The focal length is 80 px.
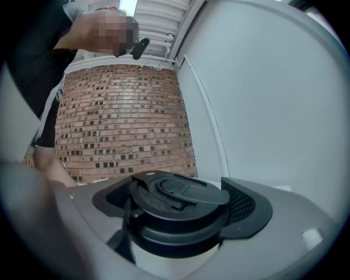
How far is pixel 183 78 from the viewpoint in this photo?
1054 millimetres

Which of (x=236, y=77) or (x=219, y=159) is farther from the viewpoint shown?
(x=219, y=159)

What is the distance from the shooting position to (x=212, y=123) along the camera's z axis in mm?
638

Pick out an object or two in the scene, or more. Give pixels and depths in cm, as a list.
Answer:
- black lid (174, 188): 8.0 cm

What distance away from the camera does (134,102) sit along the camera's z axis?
83.1 centimetres

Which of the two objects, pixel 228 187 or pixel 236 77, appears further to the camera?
pixel 236 77

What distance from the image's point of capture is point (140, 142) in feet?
2.49

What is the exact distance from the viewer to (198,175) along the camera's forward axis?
87.8 centimetres

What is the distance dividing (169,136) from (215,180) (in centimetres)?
62.5

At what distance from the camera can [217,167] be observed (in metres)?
0.63

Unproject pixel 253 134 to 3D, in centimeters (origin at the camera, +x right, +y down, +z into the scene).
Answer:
(43.2, -2.2, 37.2)

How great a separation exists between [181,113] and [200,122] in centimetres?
32.7

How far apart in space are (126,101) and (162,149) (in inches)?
26.38

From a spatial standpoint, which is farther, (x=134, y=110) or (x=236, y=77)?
(x=134, y=110)

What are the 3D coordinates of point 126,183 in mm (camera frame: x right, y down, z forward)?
(-56, 50, 75)

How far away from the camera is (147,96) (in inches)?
35.69

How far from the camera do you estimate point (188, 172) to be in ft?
2.83

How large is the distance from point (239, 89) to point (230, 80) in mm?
103
